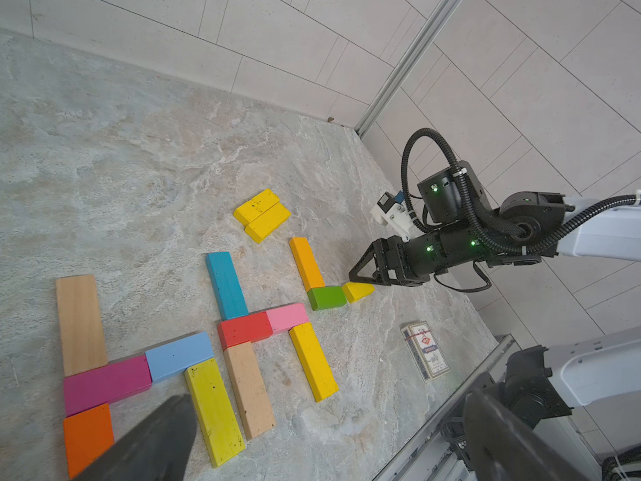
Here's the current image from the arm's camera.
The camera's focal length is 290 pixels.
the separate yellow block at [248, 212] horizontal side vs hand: left
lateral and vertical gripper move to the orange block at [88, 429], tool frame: left by 0.19 metres, then down by 0.14 metres
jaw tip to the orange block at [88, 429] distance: 0.25 metres
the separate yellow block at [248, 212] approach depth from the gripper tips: 0.36 metres
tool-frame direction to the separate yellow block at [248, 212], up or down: down
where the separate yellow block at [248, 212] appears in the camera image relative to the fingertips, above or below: above
